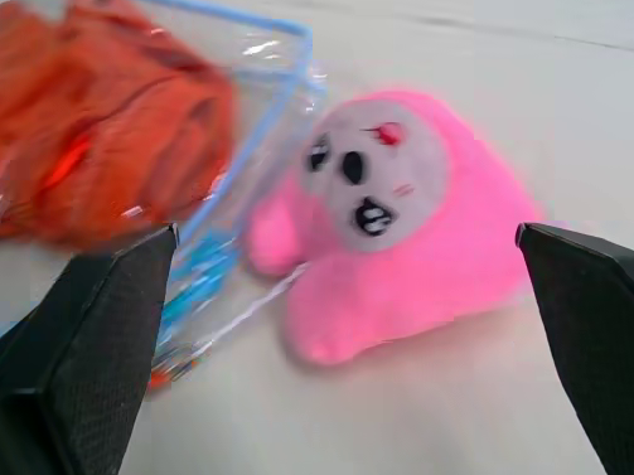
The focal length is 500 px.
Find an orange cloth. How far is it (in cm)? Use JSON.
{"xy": [78, 131], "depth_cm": 21.4}
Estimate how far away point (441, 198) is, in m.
0.152
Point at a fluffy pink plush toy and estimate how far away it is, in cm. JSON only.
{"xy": [401, 209], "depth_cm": 15.4}
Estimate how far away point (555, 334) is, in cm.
8.8
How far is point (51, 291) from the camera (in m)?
0.067
